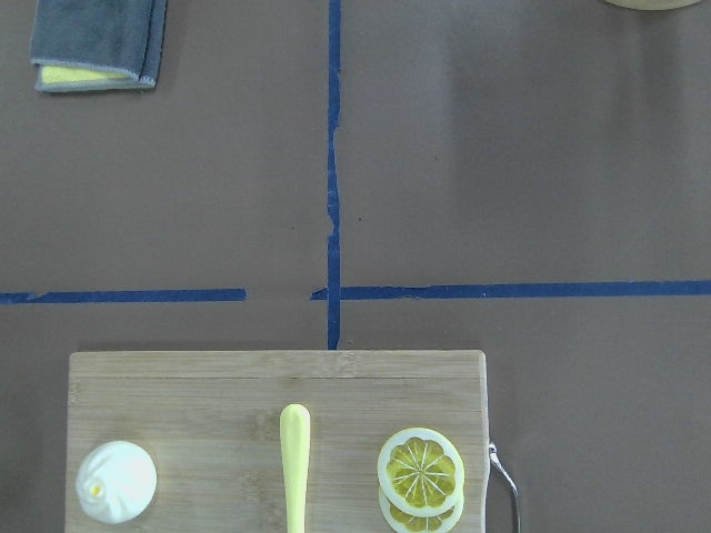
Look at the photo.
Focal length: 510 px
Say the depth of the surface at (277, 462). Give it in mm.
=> 378
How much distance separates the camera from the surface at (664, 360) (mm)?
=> 351
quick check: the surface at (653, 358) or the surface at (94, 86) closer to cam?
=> surface at (653, 358)
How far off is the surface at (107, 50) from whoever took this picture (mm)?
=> 436
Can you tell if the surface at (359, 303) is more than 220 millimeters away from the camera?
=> Yes.
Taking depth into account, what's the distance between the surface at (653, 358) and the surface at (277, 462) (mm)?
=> 276
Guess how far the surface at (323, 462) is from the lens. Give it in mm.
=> 371
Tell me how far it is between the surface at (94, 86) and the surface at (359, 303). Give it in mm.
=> 299
